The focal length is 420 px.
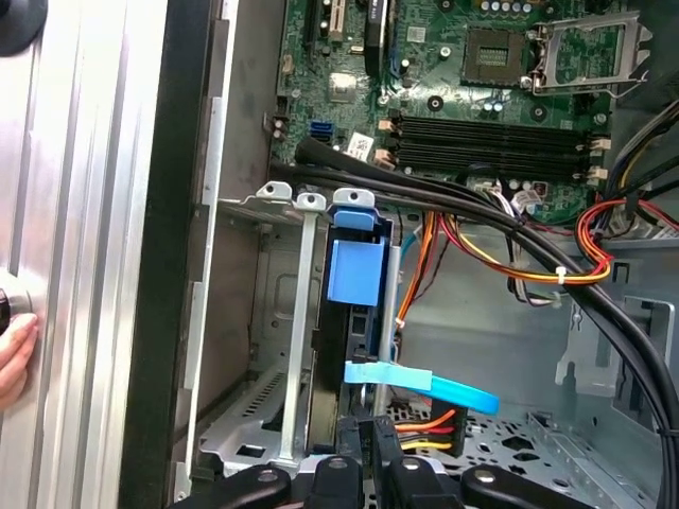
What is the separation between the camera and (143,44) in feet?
1.146

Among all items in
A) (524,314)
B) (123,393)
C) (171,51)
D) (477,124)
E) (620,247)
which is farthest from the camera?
(123,393)

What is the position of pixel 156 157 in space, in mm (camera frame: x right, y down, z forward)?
(-74, -41, 168)

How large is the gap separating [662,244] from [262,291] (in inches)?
10.39

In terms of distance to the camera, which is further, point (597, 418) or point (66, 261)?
point (66, 261)

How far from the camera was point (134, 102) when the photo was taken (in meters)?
0.351

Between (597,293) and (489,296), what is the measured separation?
10.8 cm

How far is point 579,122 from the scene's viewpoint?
304 mm

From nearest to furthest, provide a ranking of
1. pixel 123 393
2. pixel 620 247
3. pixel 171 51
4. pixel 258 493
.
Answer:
1. pixel 258 493
2. pixel 171 51
3. pixel 620 247
4. pixel 123 393

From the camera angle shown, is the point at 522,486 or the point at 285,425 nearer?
the point at 522,486

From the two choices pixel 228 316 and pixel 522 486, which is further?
pixel 228 316

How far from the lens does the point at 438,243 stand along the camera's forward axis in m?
0.329

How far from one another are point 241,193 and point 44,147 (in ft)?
0.711

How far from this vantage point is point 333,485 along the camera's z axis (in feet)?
0.325

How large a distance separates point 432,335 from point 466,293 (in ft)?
0.140

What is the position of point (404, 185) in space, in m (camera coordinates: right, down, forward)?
(0.039, -0.044, 0.248)

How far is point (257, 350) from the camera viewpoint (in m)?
0.336

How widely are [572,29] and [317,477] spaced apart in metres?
0.345

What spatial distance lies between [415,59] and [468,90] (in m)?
0.046

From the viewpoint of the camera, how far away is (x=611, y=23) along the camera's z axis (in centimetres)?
28.1

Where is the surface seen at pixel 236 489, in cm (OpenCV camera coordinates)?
(-2.4, 5.4, 9.7)

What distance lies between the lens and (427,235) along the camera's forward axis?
0.256 meters

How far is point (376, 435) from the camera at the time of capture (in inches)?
5.51
